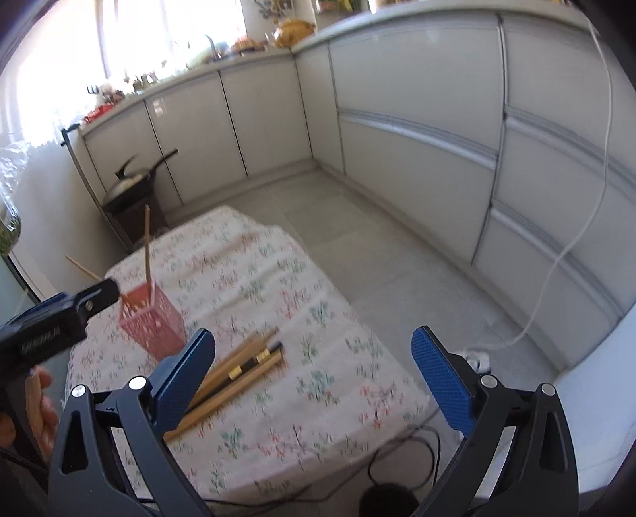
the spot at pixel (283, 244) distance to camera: 49.5 centimetres
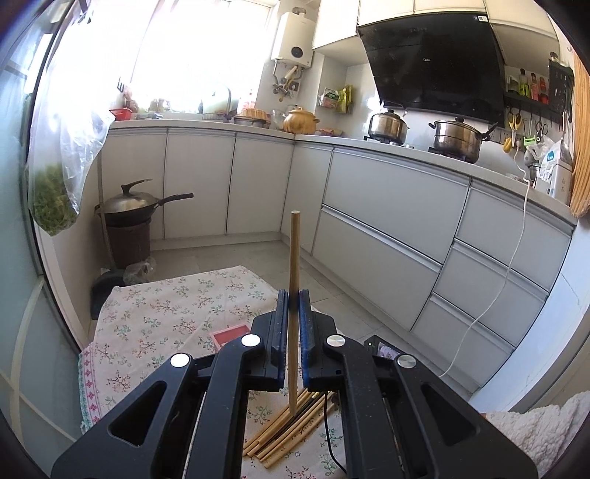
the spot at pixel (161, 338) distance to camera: 41.1 centimetres
